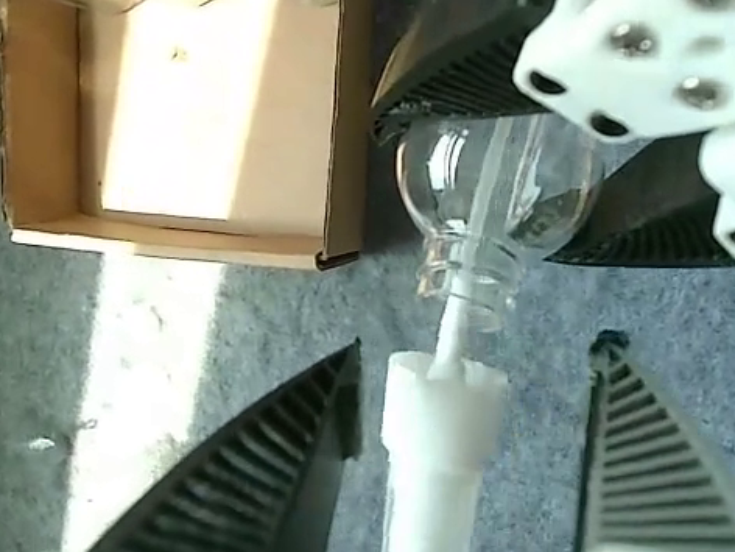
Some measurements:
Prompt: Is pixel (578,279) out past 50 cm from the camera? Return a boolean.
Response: false

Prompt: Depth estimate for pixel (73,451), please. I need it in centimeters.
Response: 37.2 cm.

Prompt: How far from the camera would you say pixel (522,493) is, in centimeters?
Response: Looks like 28.3 cm.

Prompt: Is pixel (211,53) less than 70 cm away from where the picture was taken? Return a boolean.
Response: true

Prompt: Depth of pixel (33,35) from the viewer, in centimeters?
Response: The camera is 33.3 cm from pixel (33,35).

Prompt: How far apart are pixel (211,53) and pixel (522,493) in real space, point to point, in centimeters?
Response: Roughly 22.6 cm.

